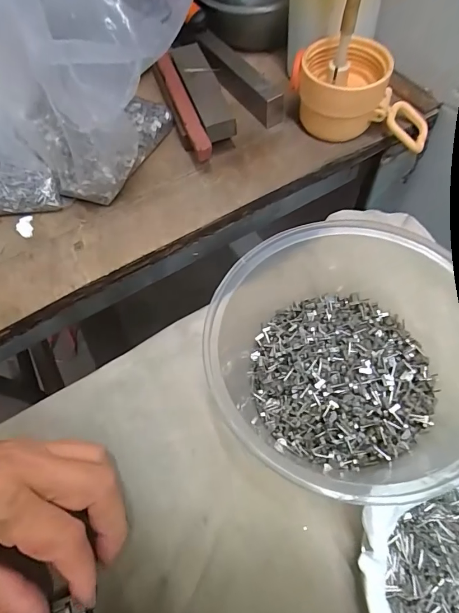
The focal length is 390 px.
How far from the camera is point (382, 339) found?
0.764 feet

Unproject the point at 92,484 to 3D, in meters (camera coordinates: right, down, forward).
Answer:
(-0.066, 0.086, 0.189)

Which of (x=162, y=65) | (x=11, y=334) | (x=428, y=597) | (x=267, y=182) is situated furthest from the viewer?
(x=162, y=65)

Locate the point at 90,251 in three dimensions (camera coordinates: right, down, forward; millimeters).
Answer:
(-100, -39, 282)

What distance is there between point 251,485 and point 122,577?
81 mm

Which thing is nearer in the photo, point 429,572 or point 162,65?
point 429,572

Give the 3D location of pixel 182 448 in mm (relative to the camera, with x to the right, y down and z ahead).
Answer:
(-28, 85, 234)

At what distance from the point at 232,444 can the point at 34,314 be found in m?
0.155

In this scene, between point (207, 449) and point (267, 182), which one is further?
point (267, 182)

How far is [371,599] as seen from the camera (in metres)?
0.174

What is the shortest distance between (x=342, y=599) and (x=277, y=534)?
0.041 metres

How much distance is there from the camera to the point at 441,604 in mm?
186

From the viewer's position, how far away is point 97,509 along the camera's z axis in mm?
190

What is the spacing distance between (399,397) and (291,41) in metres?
0.298

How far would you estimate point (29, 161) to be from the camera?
11.42 inches

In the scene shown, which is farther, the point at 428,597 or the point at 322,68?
the point at 322,68

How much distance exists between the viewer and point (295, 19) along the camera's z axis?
1.031 feet

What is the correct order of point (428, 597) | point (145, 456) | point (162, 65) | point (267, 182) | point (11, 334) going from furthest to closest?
point (162, 65)
point (267, 182)
point (11, 334)
point (145, 456)
point (428, 597)

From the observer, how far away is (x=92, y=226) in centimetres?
29.1

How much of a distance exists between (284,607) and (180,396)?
0.121 meters

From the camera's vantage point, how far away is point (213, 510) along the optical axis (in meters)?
0.216

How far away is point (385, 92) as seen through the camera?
0.289 m
